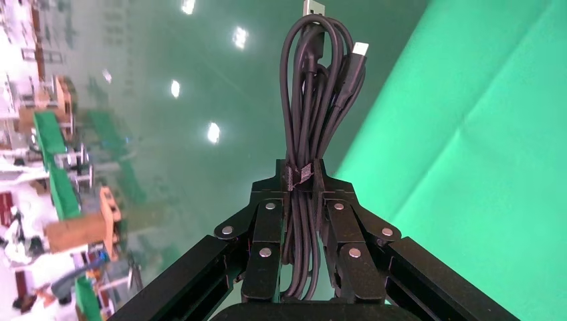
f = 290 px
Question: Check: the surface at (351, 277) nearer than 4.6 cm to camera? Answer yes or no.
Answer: no

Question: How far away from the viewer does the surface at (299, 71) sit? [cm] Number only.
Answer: 15.2

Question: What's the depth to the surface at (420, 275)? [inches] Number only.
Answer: 3.5

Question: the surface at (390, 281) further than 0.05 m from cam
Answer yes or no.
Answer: yes

